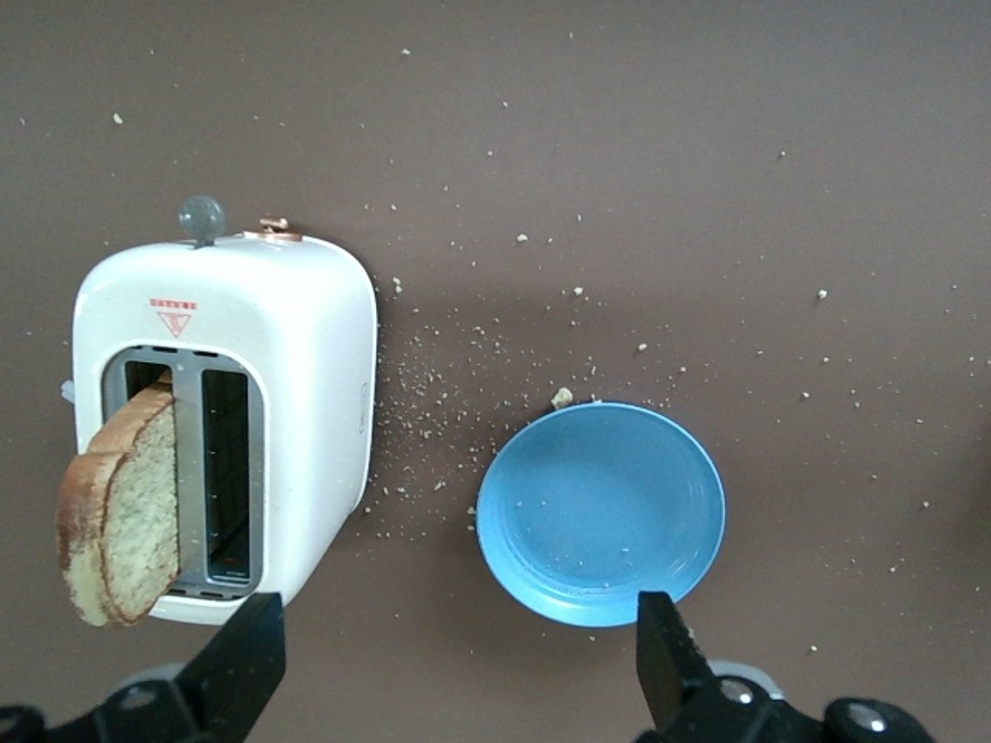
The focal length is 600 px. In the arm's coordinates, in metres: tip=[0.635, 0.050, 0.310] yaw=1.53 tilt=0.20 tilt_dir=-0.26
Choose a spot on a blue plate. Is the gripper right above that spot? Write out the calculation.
Blue plate: pixel (604, 503)
Going straight down, the gripper lands at: (503, 346)
Offset right in the image ≈ 0.080 m
Offset up in the image ≈ -0.131 m
Image right, in the arm's axes = (cos(yaw), sin(yaw)) = (cos(1.53), sin(1.53)) = (0.041, 0.999)
Image up, in the arm's axes = (-sin(yaw), cos(yaw)) = (-0.999, 0.041)
Move = offset right × image right + offset up × image up = 0.080 × (0.041, 0.999) + (-0.131) × (-0.999, 0.041) = (0.134, 0.075) m
Target = tip + move = (0.635, 0.050) + (0.134, 0.075) = (0.769, 0.125) m
Length of the move = √(0.134² + 0.075²) = 0.154 m
Lined up (within 0.02 m)? 0.154 ≥ 0.02, so no
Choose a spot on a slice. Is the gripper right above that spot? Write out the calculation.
Slice: pixel (118, 496)
Going straight down, the gripper lands at: (503, 346)
Offset right in the image ≈ -0.169 m
Offset up in the image ≈ -0.019 m
Image right, in the arm's axes = (cos(yaw), sin(yaw)) = (cos(1.53), sin(1.53)) = (0.041, 0.999)
Image up, in the arm's axes = (-sin(yaw), cos(yaw)) = (-0.999, 0.041)
Move = offset right × image right + offset up × image up = -0.169 × (0.041, 0.999) + (-0.019) × (-0.999, 0.041) = (0.012, -0.170) m
Target = tip + move = (0.635, 0.050) + (0.012, -0.170) = (0.647, -0.120) m
Length of the move = √(0.012² + (-0.170)²) = 0.170 m
Lined up (within 0.02 m)? 0.170 ≥ 0.02, so no
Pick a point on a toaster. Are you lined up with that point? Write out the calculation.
Toaster: pixel (259, 324)
Going straight down, the gripper lands at: (503, 346)
Offset right in the image ≈ -0.117 m
Offset up in the image ≈ 0.050 m
Image right, in the arm's axes = (cos(yaw), sin(yaw)) = (cos(1.53), sin(1.53)) = (0.041, 0.999)
Image up, in the arm's axes = (-sin(yaw), cos(yaw)) = (-0.999, 0.041)
Move = offset right × image right + offset up × image up = -0.117 × (0.041, 0.999) + 0.050 × (-0.999, 0.041) = (-0.055, -0.115) m
Target = tip + move = (0.635, 0.050) + (-0.055, -0.115) = (0.580, -0.065) m
Length of the move = √((-0.055)² + (-0.115)²) = 0.127 m
Lined up (within 0.02 m)? 0.127 ≥ 0.02, so no
